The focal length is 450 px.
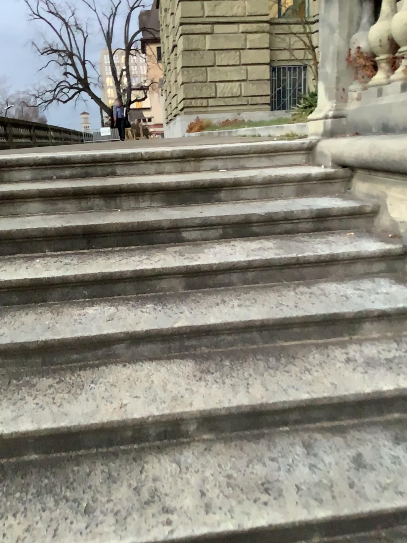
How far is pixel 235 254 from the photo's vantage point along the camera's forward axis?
2.04 m

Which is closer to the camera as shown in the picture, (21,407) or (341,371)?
(21,407)

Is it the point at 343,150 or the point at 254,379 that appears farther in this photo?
the point at 343,150

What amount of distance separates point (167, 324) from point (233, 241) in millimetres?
628

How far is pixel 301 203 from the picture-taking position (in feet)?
7.45

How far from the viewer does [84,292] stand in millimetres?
1969

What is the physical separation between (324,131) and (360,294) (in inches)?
62.3

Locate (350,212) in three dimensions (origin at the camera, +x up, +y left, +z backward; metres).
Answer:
(0.28, -0.77, -2.34)

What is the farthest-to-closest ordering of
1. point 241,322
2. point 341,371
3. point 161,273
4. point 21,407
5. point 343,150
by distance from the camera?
point 343,150 → point 161,273 → point 241,322 → point 341,371 → point 21,407

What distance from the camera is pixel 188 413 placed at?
146cm

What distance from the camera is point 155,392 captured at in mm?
1489

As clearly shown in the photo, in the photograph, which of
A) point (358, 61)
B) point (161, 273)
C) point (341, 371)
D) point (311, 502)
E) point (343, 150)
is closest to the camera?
point (311, 502)

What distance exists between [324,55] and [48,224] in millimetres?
2175

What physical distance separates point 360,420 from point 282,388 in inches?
11.8

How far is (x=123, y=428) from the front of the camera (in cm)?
147

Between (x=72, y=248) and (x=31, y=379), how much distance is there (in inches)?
28.8

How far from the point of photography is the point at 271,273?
2.07 meters

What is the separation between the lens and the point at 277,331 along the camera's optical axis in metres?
1.77

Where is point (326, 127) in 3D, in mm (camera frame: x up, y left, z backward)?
(936, -839, -3037)

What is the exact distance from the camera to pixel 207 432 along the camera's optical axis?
1.50 m

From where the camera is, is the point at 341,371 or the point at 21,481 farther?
the point at 341,371

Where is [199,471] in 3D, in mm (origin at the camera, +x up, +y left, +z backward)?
(-615, 10, -1343)

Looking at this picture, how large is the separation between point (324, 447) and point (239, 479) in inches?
11.9
